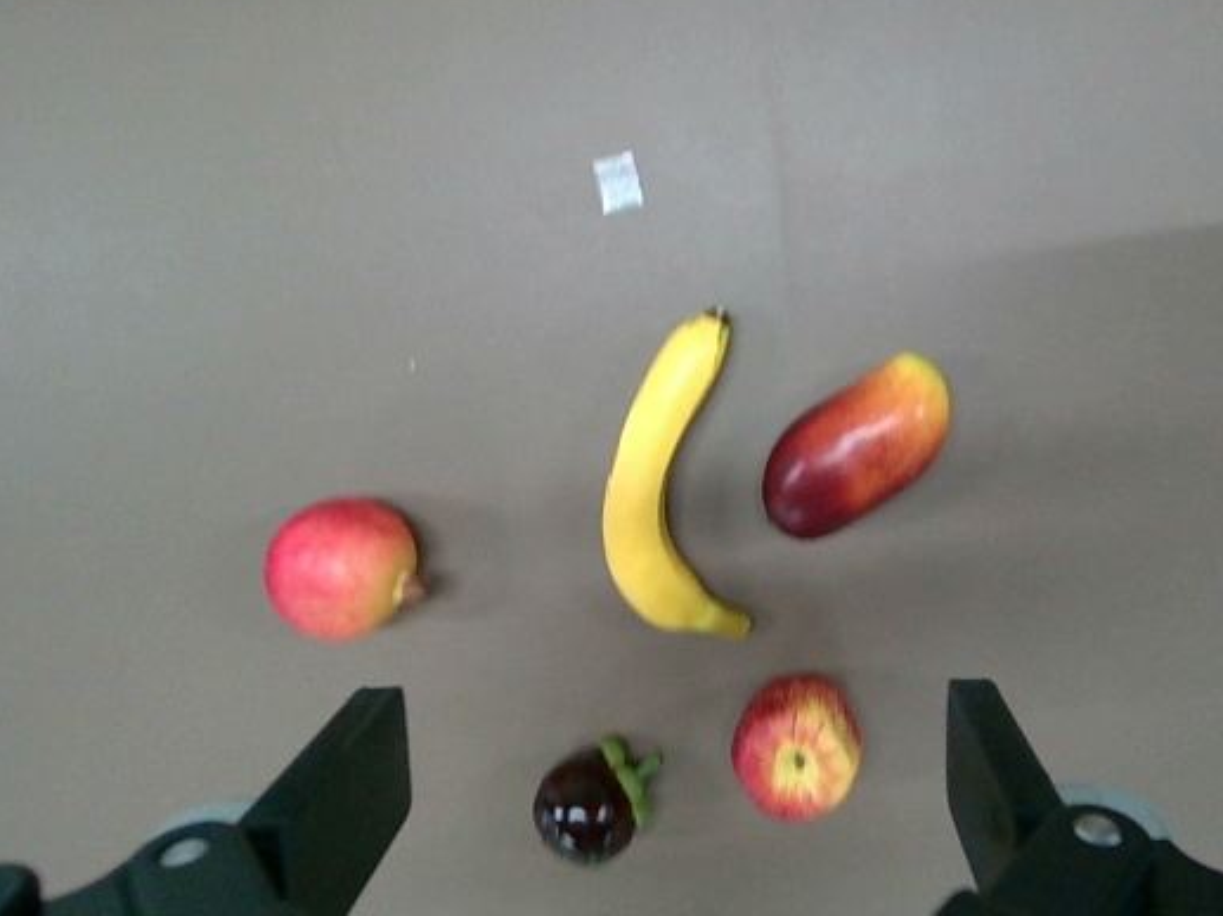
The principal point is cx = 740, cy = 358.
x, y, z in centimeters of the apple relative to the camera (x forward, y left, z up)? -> 48.9, -3.1, -20.8
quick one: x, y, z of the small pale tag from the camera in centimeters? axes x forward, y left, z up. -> 52.9, 7.3, 10.1
